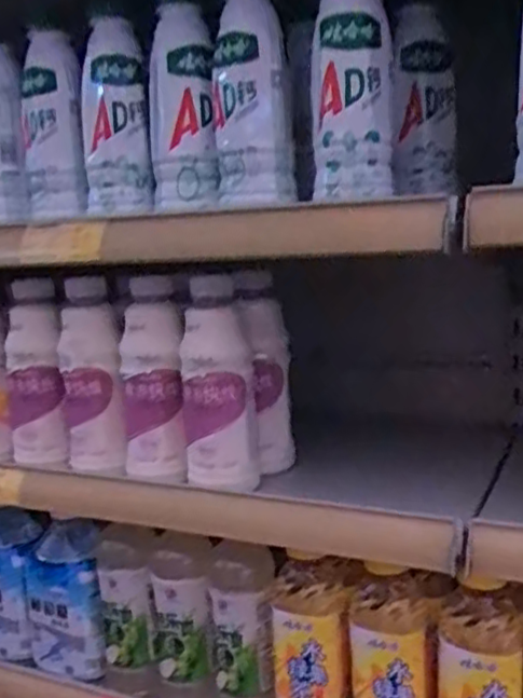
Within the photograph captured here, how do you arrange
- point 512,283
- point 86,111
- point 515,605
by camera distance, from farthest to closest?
point 512,283, point 86,111, point 515,605

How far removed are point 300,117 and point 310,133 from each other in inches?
0.58

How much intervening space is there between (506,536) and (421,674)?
0.158 metres

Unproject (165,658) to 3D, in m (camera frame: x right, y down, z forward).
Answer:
(-0.095, 0.306, 0.714)

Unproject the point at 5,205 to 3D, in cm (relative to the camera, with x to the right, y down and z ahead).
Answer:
(-24.3, -13.6, 70.2)

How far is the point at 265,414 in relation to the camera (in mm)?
685

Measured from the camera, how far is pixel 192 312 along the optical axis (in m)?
0.638

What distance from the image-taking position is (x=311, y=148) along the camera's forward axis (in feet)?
1.923

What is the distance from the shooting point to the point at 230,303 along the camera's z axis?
2.142 feet

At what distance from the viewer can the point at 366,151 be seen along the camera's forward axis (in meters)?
0.537

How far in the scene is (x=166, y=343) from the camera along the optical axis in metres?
0.653

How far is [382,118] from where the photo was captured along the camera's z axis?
54.8 cm

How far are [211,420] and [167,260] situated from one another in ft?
0.477

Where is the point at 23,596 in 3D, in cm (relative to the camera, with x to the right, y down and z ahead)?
(-25.4, 26.4, 77.8)

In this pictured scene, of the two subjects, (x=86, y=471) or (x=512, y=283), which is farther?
(x=512, y=283)

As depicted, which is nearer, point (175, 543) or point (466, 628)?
point (466, 628)

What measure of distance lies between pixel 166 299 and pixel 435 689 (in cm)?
40.7

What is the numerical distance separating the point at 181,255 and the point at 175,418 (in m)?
0.147

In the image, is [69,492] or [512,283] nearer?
[69,492]

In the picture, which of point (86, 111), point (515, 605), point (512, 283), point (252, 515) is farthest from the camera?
point (512, 283)

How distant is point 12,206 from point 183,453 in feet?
0.949

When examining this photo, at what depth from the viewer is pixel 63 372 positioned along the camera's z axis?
696 millimetres

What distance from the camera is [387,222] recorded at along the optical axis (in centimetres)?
56.5
